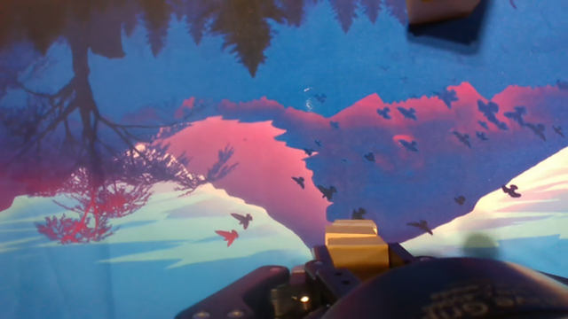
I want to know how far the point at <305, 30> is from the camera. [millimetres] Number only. 352
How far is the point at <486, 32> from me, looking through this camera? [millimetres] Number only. 340
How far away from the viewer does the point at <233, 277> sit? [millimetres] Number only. 355
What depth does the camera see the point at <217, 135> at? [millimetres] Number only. 358
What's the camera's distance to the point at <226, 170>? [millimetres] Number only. 356
